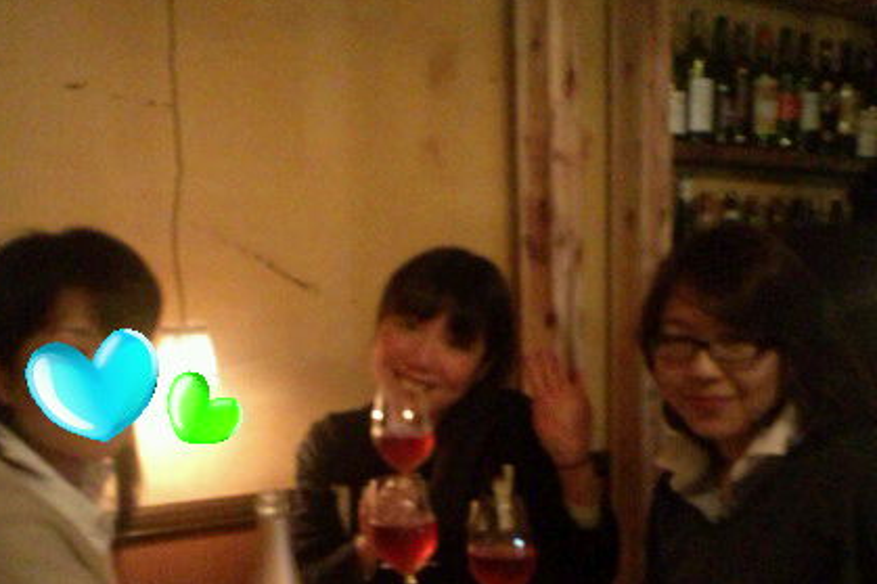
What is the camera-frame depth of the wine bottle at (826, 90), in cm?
286.6
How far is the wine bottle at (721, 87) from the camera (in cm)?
261.4
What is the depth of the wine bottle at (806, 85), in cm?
280.8
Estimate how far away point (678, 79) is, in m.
2.476
